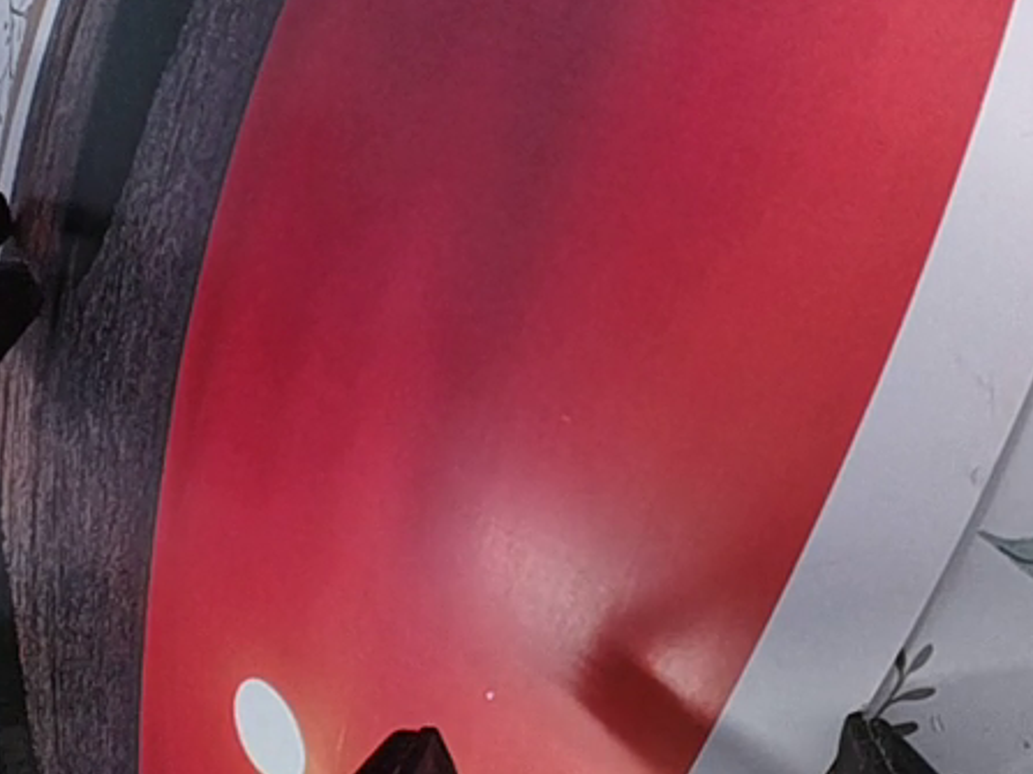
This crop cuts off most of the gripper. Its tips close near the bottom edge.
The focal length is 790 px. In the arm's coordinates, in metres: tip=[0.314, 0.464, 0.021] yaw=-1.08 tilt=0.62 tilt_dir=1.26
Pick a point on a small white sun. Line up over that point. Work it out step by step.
Small white sun: pixel (266, 724)
Spot straight below the gripper: (677, 727)
Error right in the image ~ -0.095 m
Error up in the image ~ -0.024 m
Image right, in the arm's axes = (cos(yaw), sin(yaw)) = (cos(-1.08), sin(-1.08)) = (0.471, -0.882)
Image up, in the arm's axes = (-sin(yaw), cos(yaw)) = (0.882, 0.471)
Move = error right * image right + error up * image up = -0.095 * (0.471, -0.882) + (-0.024) * (0.882, 0.471) = (-0.066, 0.072) m
Target = tip + move = (0.314, 0.464) + (-0.066, 0.072) = (0.248, 0.536) m
Distance to move = sqrt((-0.066)**2 + 0.072**2) = 0.098 m
Already lined up (within 0.02 m)? 0.098 >= 0.02, so no
